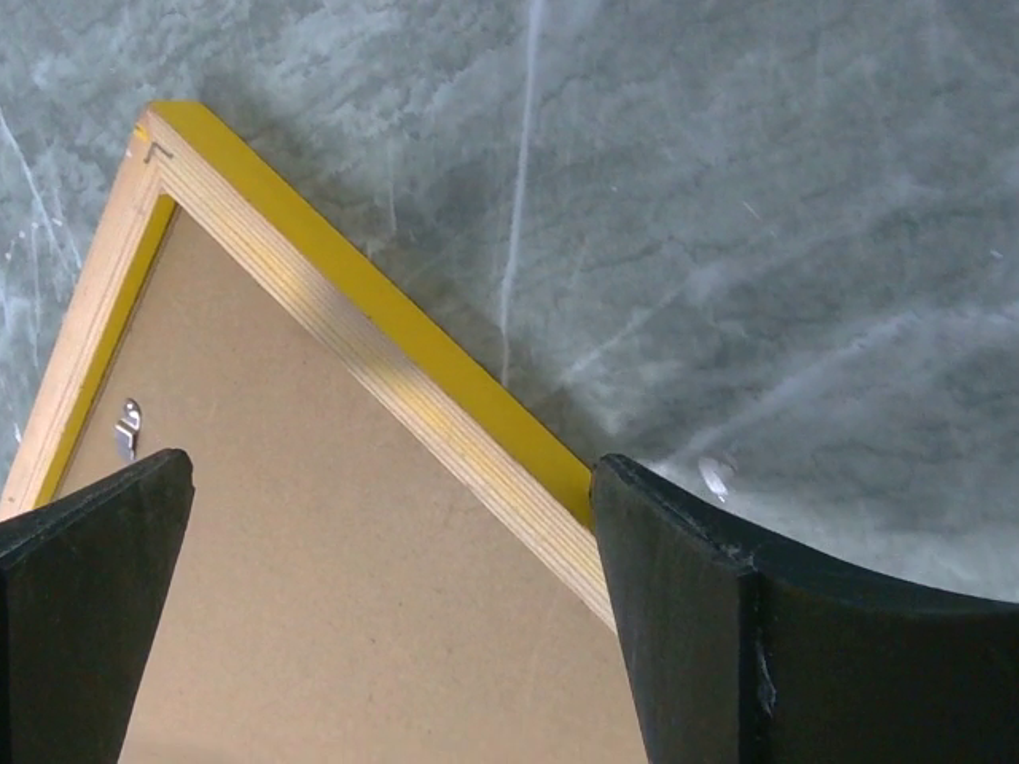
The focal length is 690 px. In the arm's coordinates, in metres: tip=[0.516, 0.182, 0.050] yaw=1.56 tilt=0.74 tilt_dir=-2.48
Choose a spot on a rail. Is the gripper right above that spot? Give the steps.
Rail: at (398, 358)
Going straight down, the gripper lands at: (425, 441)
Offset right in the picture ~ -0.006 m
Offset up in the picture ~ 0.020 m
Picture right, in the arm's axes = (cos(yaw), sin(yaw)) = (cos(1.56), sin(1.56)) = (0.011, 1.000)
Picture up, in the arm's axes = (-sin(yaw), cos(yaw)) = (-1.000, 0.011)
Move = offset right * picture right + offset up * picture up = -0.006 * (0.011, 1.000) + 0.020 * (-1.000, 0.011) = (-0.020, -0.006) m
Target = tip + move = (0.516, 0.182) + (-0.020, -0.006) = (0.496, 0.176) m
Length of the move = sqrt((-0.020)**2 + (-0.006)**2) = 0.021 m
Lined up (within 0.02 m)? 0.021 >= 0.02, so no
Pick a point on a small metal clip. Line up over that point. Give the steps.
Small metal clip: at (128, 427)
Going straight down, the gripper lands at: (425, 441)
Offset right in the picture ~ -0.119 m
Offset up in the picture ~ -0.023 m (as if seen from straight overhead; perspective puts the point's pixel above the landing spot)
Picture right, in the arm's axes = (cos(yaw), sin(yaw)) = (cos(1.56), sin(1.56)) = (0.011, 1.000)
Picture up, in the arm's axes = (-sin(yaw), cos(yaw)) = (-1.000, 0.011)
Move = offset right * picture right + offset up * picture up = -0.119 * (0.011, 1.000) + (-0.023) * (-1.000, 0.011) = (0.022, -0.119) m
Target = tip + move = (0.516, 0.182) + (0.022, -0.119) = (0.538, 0.063) m
Length of the move = sqrt(0.022**2 + (-0.119)**2) = 0.121 m
Lined up already (within 0.02 m)? 0.121 >= 0.02, so no
